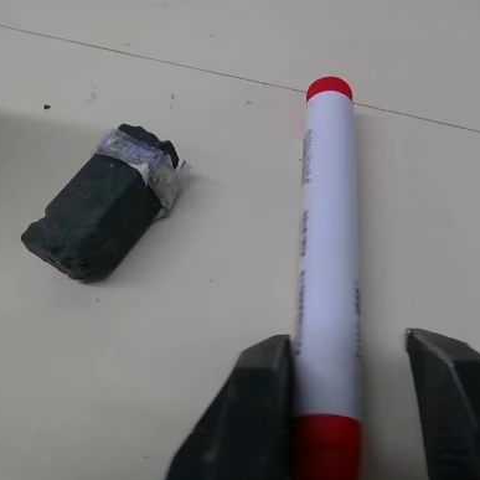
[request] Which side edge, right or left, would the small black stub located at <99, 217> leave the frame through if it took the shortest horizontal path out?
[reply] Left
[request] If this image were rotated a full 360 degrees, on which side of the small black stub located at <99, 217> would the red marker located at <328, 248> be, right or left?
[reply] Right
